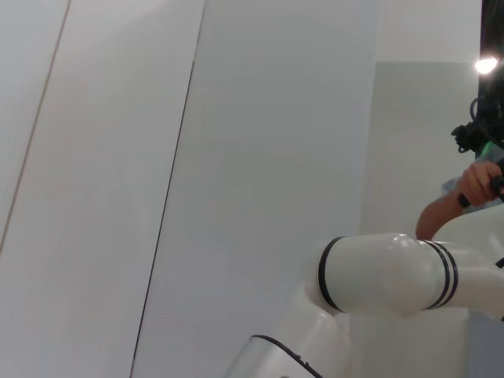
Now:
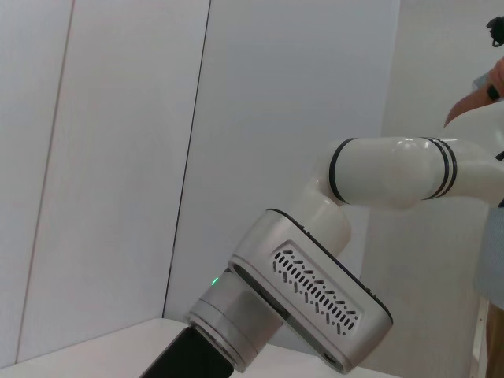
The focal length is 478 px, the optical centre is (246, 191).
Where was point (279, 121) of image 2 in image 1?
[254, 218]
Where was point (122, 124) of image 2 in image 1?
[86, 218]
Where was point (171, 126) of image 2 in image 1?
[139, 221]
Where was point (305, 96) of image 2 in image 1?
[280, 193]
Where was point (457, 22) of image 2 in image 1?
[419, 129]
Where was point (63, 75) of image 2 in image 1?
[25, 165]
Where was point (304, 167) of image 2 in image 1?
[280, 267]
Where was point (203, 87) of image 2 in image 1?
[175, 182]
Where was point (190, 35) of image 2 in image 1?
[165, 130]
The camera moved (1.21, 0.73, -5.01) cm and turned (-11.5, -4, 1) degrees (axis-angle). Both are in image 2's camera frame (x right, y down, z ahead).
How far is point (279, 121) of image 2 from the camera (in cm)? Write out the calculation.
Match in image 1: (254, 218)
Lens distortion: small
Corrected for the turn = (254, 218) rotated by (11.5, 4, -1) degrees = (287, 121)
Shift in x = 287 - 279 = 8 px, too small to triangulate
Depth ≈ 96.8 cm
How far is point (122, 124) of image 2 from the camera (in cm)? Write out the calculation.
Match in image 1: (86, 218)
Lens distortion: small
Corrected for the turn = (86, 218) rotated by (11.5, 4, -1) degrees = (121, 124)
Shift in x = 121 - 122 = -1 px, too small to triangulate
Depth ≈ 77.3 cm
